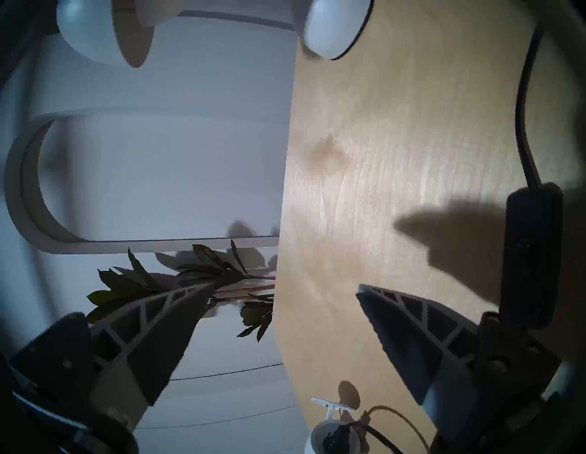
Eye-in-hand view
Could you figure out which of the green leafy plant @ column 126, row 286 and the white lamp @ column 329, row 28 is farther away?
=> the green leafy plant
